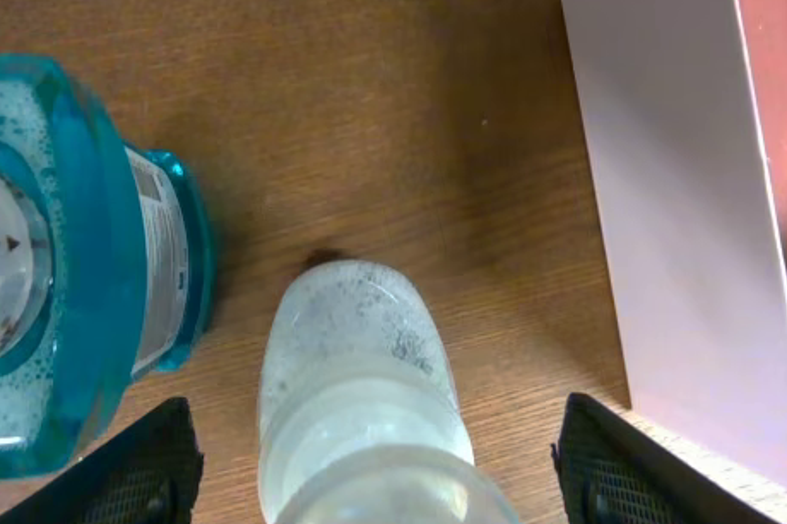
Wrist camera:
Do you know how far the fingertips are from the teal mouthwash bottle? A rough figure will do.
0.06 m
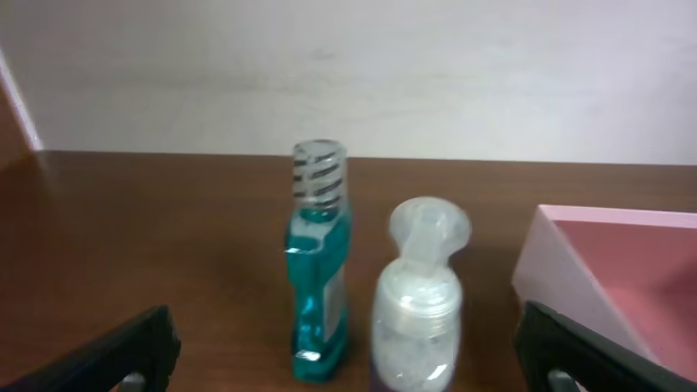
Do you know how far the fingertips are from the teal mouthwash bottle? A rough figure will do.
0.11 m
